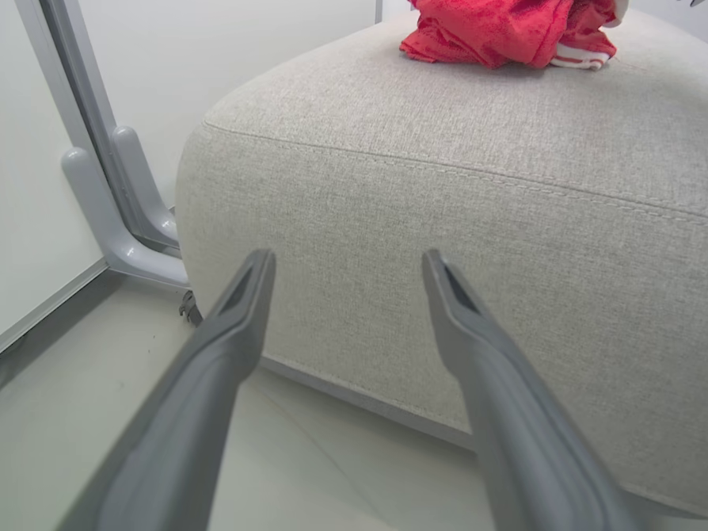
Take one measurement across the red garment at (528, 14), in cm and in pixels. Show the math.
True size: about 15.5 cm
Edges: (420, 14), (622, 14)
Size in the image = 622 - 420 = 202 px
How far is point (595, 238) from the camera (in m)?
0.209
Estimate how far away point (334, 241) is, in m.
0.267
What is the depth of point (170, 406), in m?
0.063
